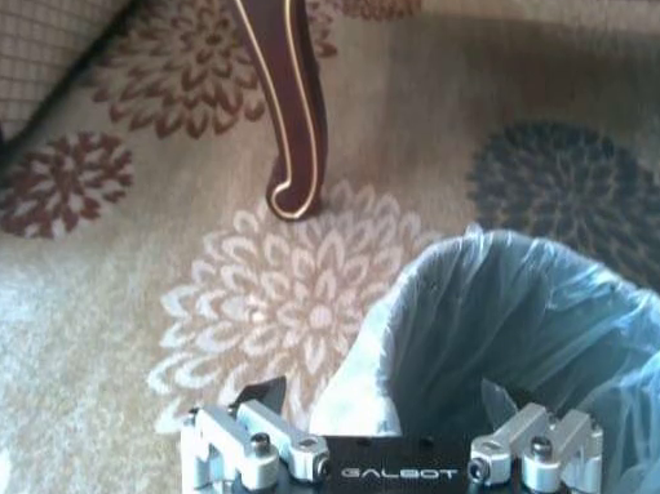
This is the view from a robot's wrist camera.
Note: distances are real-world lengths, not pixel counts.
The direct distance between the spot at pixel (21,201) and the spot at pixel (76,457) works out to 16.3 in.
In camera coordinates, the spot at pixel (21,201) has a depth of 30.3 in.
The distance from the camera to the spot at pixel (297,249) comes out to 27.2 in.
